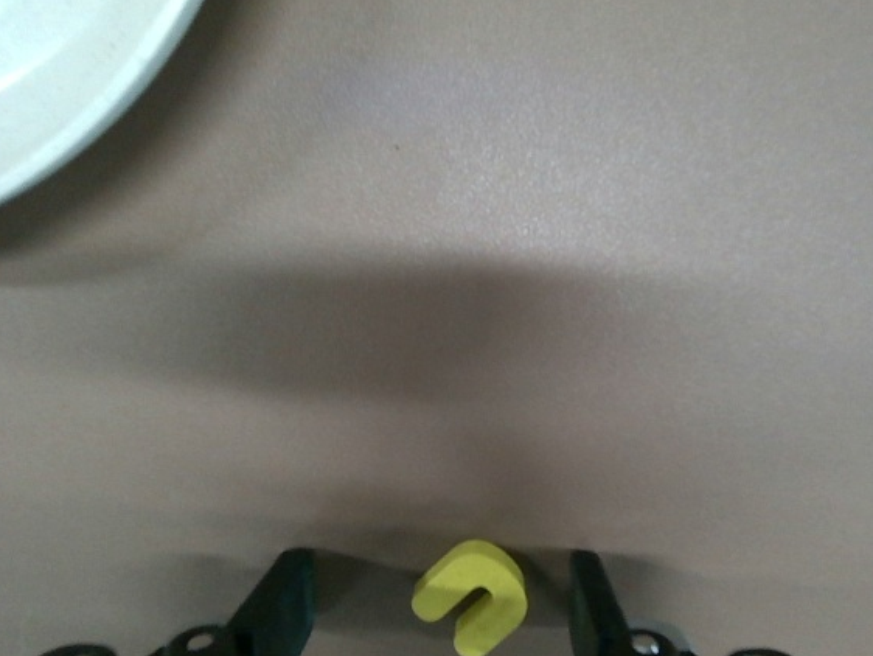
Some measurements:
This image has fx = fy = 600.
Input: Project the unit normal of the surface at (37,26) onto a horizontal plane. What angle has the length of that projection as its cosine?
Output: 87°
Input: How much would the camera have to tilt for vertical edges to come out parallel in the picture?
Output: 83°
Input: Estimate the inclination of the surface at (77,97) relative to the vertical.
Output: 49°
